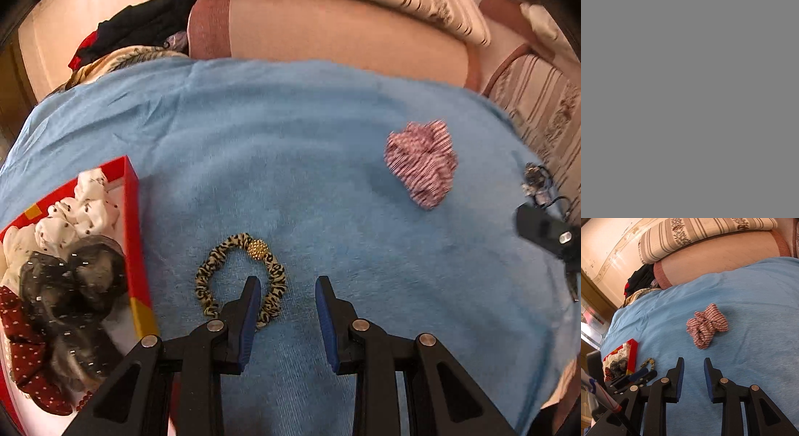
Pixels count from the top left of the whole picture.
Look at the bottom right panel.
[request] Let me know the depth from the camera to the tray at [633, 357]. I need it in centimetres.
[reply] about 28.6 cm
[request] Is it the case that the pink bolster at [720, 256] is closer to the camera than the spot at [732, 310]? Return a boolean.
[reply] false
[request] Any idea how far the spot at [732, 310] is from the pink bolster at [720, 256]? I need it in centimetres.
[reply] about 32.4 cm
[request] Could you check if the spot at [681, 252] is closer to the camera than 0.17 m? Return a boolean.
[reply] false
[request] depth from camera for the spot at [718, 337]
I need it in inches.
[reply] about 8.3 in
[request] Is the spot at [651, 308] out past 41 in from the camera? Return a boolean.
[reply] false
